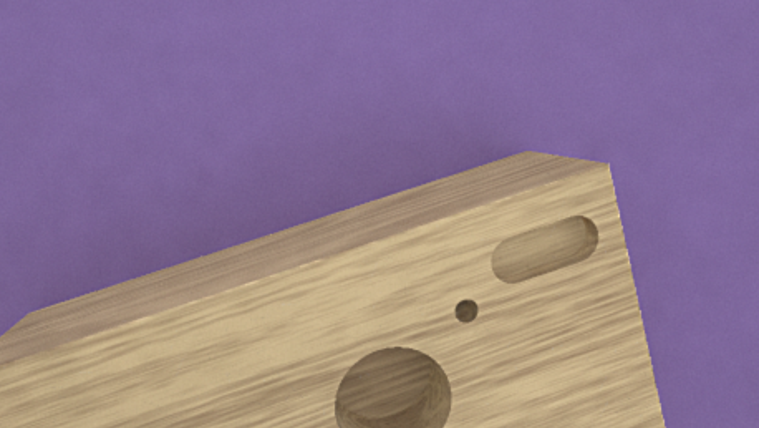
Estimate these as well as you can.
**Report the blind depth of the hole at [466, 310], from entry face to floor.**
1 centimeter.

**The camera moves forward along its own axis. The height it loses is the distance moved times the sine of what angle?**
76°.

